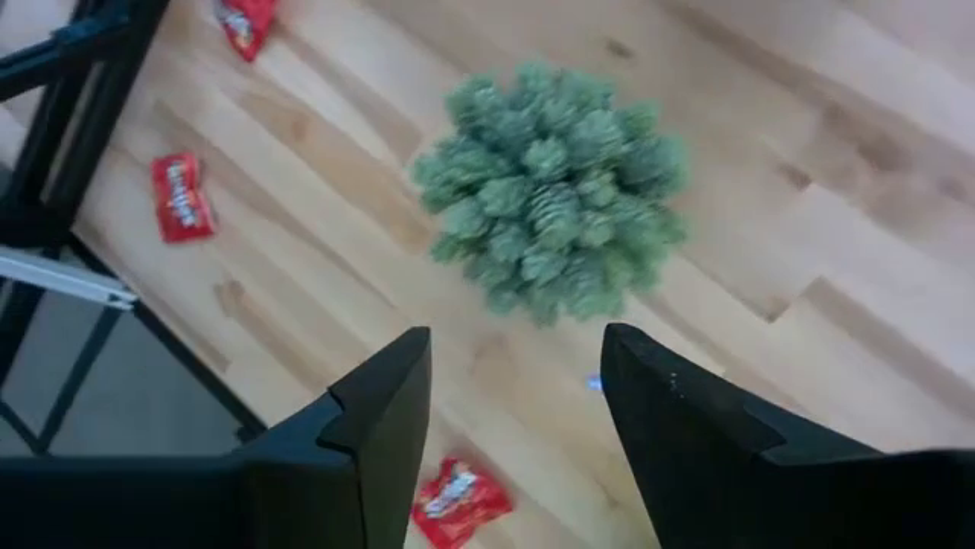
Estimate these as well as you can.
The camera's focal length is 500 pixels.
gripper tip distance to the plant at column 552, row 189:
6 inches
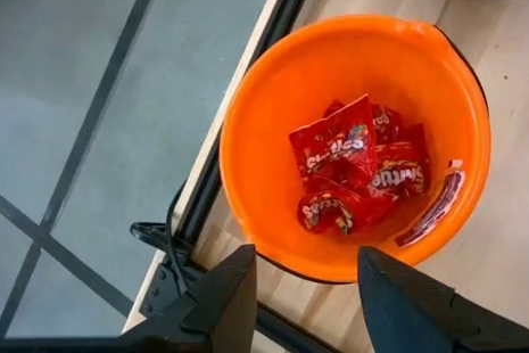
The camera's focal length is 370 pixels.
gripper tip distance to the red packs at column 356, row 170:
7 inches
